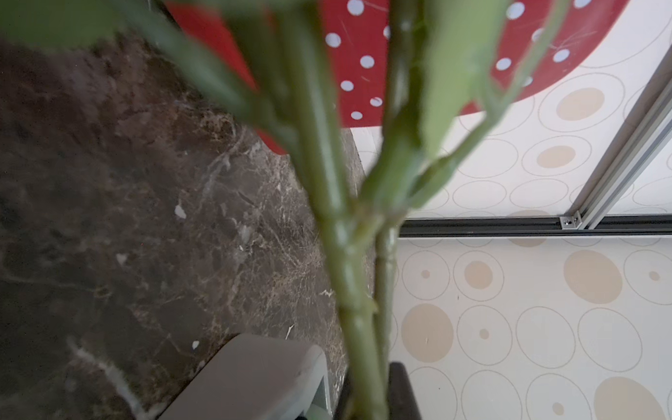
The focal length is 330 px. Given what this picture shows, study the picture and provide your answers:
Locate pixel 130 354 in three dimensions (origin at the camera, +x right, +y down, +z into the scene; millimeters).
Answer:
(-72, 48, 129)

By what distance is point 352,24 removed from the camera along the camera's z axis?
0.127m

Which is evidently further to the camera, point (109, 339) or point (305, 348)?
point (305, 348)

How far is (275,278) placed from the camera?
0.236 meters

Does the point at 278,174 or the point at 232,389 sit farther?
the point at 278,174

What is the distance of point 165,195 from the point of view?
0.474ft

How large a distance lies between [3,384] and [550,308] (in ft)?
2.435

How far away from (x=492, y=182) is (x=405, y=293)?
0.284 m

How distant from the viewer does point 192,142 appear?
0.159 metres

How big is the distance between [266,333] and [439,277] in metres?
0.553

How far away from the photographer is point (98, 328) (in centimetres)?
11.8

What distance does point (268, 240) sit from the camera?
0.227m

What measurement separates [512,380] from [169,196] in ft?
2.170

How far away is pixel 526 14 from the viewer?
11.4 centimetres

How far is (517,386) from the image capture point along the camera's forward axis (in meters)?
0.578

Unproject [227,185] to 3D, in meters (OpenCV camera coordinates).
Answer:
(-0.057, -0.013, 0.184)

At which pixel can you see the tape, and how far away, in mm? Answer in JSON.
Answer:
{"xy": [239, 408], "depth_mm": 141}

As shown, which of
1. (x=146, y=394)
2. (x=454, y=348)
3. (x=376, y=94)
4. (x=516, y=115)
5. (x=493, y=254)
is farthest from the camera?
(x=493, y=254)
